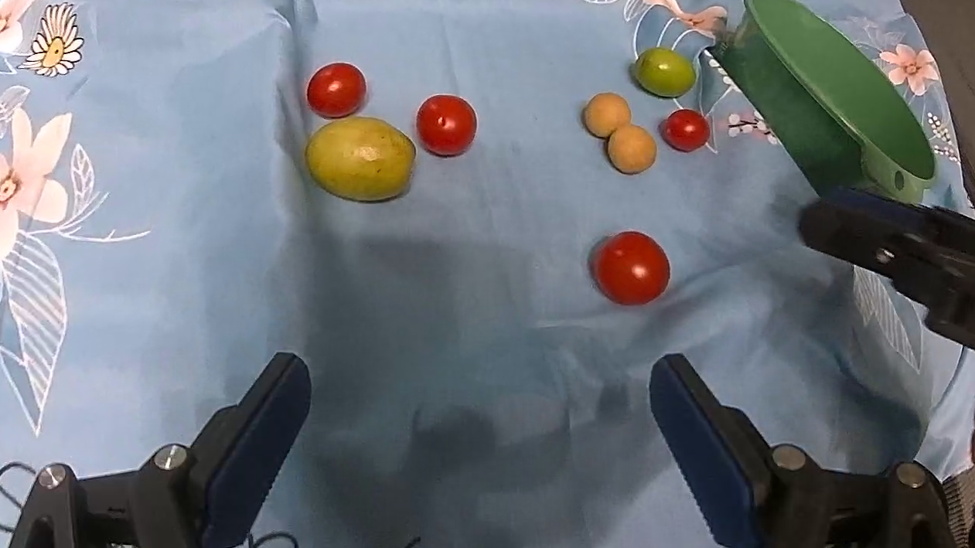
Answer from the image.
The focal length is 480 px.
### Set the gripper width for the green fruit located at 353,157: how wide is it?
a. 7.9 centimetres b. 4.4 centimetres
b.

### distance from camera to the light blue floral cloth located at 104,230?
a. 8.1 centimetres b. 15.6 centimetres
b.

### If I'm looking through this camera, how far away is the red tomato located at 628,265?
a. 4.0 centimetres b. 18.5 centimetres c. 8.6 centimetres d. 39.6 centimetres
b.

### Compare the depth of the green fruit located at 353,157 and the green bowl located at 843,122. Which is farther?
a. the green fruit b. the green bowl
b.

